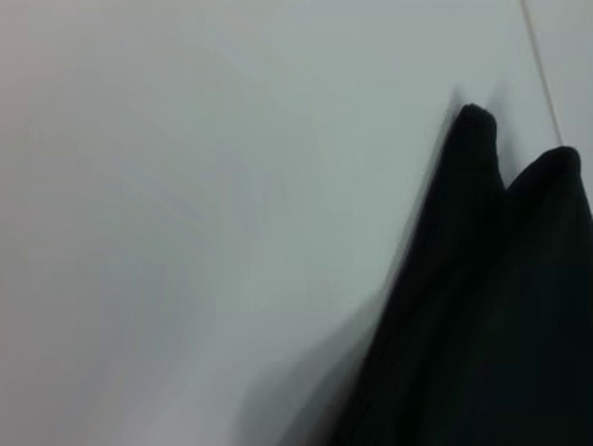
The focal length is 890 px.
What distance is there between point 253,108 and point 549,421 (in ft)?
0.513

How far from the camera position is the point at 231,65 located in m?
0.183

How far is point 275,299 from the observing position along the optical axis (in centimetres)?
19.3

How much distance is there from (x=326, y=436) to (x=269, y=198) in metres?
0.059

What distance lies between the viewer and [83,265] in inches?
5.81

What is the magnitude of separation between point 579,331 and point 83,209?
0.668 feet

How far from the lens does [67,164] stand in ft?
0.477

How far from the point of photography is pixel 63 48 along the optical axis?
0.146 meters

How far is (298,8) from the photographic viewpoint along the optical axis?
8.05 inches

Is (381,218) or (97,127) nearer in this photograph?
(97,127)

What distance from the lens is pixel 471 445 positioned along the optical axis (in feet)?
0.760

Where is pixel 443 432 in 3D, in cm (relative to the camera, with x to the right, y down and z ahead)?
(3.6, 5.1, 21.7)

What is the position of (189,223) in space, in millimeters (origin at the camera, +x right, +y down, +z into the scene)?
(-21, 0, 170)

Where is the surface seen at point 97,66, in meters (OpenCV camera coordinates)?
(-0.034, -0.026, 0.152)

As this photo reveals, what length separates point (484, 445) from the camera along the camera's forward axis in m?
0.240

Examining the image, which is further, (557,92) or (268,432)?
(557,92)

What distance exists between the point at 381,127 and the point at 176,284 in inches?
3.55

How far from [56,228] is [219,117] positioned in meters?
0.048

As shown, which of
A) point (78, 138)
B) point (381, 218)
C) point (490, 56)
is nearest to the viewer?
point (78, 138)

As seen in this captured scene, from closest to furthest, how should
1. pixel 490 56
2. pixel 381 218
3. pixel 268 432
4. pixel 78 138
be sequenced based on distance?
pixel 78 138 → pixel 268 432 → pixel 381 218 → pixel 490 56

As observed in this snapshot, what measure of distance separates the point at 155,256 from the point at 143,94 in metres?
0.029

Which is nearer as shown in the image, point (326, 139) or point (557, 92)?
point (326, 139)

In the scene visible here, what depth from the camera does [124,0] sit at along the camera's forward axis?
0.518 feet
